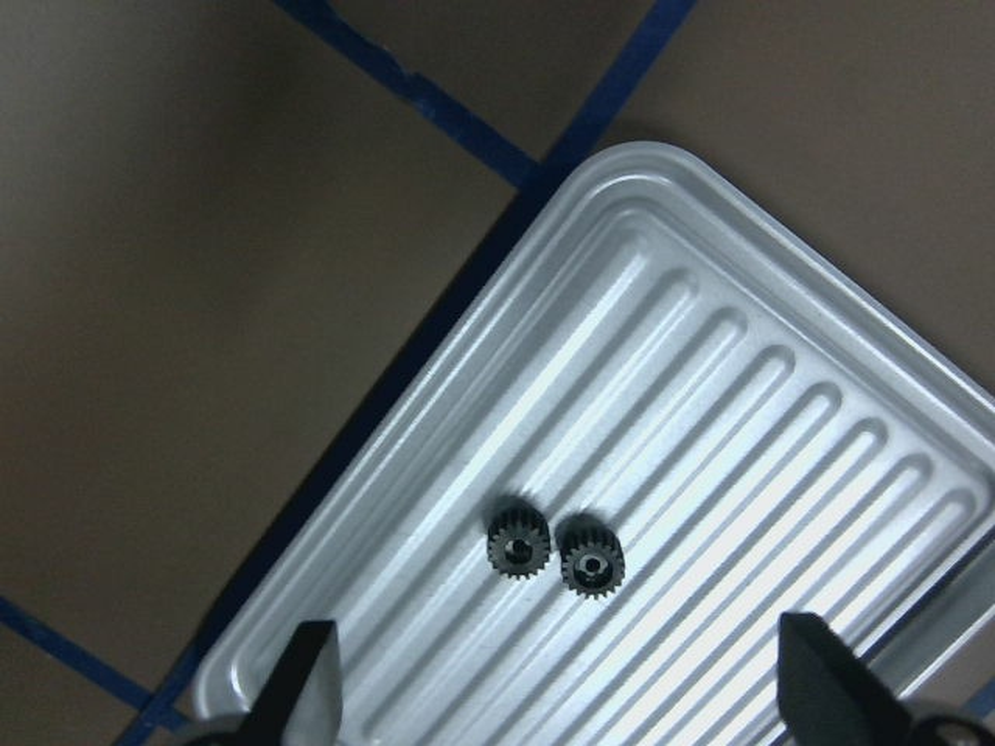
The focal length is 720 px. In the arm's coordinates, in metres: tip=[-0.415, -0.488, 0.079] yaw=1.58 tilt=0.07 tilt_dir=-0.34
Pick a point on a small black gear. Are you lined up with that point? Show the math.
Small black gear: at (520, 532)
Going straight down, the gripper lands at: (541, 494)
Gap right in the picture ≈ -0.007 m
Gap up in the picture ≈ -0.009 m
Picture right, in the arm's axes = (cos(yaw), sin(yaw)) = (cos(1.58), sin(1.58)) = (-0.009, 1.000)
Picture up, in the arm's axes = (-sin(yaw), cos(yaw)) = (-1.000, -0.009)
Move = gap right × picture right + gap up × picture up = -0.007 × (-0.009, 1.000) + (-0.009) × (-1.000, -0.009) = (0.009, -0.007) m
New position = tip + move = (-0.415, -0.488) + (0.009, -0.007) = (-0.406, -0.495) m
Length of the move = √(0.009² + (-0.007)²) = 0.011 m
Lined up (within 0.02 m)? 0.011 < 0.02, so yes
